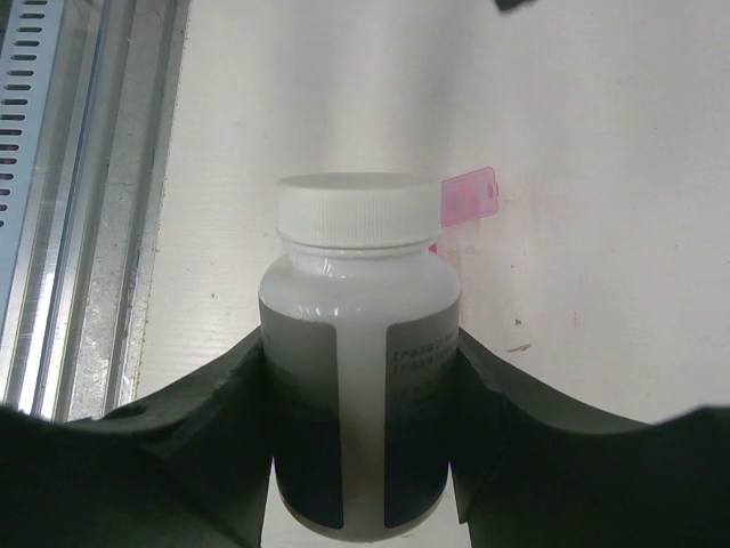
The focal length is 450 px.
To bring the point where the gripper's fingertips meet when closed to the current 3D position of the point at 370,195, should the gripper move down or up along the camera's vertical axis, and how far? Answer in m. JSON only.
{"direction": "up", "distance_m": 0.034}

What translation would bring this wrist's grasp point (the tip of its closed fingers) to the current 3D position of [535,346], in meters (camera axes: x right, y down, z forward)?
(0.105, 0.025, 0.123)

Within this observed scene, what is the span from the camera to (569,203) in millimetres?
289

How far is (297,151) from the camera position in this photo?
294 mm

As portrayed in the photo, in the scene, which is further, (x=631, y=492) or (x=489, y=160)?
(x=489, y=160)

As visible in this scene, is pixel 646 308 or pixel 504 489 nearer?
pixel 504 489

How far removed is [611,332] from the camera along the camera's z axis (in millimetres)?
274

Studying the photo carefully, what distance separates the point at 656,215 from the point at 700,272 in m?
0.045

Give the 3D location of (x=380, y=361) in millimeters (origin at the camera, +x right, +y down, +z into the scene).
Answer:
(3, 18, 94)

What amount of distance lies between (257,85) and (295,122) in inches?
1.55

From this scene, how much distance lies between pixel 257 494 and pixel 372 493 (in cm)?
2.9

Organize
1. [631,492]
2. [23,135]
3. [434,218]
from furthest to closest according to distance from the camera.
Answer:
[23,135]
[434,218]
[631,492]

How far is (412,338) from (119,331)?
0.802 ft

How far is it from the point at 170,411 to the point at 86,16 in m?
0.359

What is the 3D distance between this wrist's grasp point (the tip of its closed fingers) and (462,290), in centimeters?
14.3

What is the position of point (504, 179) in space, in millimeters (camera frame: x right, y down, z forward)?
(91, -64, 291)

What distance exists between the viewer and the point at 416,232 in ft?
0.311

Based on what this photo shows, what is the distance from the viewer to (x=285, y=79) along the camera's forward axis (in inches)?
11.93

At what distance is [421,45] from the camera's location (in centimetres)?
30.9

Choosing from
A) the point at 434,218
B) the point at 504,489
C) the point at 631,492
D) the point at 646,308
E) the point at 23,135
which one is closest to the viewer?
the point at 631,492

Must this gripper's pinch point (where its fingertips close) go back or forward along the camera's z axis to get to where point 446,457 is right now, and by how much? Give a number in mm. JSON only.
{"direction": "back", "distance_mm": 32}

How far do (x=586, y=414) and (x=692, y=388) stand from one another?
257 mm

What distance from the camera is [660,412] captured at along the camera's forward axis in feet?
0.871

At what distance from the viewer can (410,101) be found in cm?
30.1

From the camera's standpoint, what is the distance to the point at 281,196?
9.7 centimetres

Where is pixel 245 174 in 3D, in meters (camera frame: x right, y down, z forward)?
(-0.079, -0.068, 0.290)
